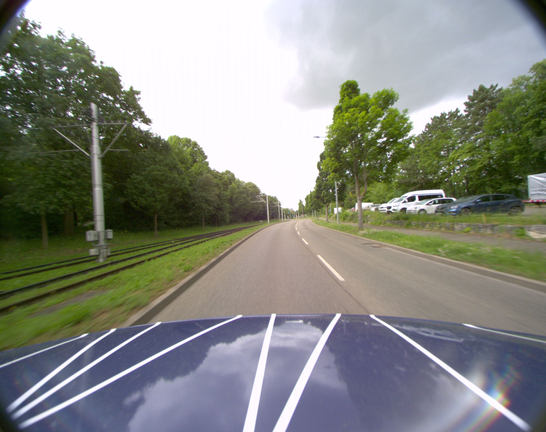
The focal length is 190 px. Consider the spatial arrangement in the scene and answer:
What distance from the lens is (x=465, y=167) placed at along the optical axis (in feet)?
82.4

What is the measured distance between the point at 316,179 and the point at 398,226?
14.5m

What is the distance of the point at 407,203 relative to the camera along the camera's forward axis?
1828cm

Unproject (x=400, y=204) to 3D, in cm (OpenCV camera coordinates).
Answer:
(1225, -129, 1853)

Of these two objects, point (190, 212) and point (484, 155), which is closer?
point (484, 155)

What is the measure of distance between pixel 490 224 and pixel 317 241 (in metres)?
8.32

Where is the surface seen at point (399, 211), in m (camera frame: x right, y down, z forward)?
(12.12, -0.68, 18.55)

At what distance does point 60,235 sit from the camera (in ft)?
59.7

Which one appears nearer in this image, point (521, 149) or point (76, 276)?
point (76, 276)

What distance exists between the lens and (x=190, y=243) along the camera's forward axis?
54.9 feet

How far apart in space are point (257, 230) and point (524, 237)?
58.6ft

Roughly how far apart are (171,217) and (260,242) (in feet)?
70.7

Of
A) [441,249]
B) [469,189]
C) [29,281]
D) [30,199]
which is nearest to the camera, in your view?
[441,249]

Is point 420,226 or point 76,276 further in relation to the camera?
point 420,226

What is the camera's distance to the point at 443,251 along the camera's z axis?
21.6ft

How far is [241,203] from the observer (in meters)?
50.0

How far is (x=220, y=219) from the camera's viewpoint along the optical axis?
4636cm

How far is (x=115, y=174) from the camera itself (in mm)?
22175

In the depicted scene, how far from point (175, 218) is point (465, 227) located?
3196cm

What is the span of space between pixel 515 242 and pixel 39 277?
18.7 metres

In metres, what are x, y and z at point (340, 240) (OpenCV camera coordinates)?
(4.49, 1.48, 13.00)

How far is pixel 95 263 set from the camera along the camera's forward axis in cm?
958

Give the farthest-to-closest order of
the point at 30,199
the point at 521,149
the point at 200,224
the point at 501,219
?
1. the point at 200,224
2. the point at 521,149
3. the point at 30,199
4. the point at 501,219
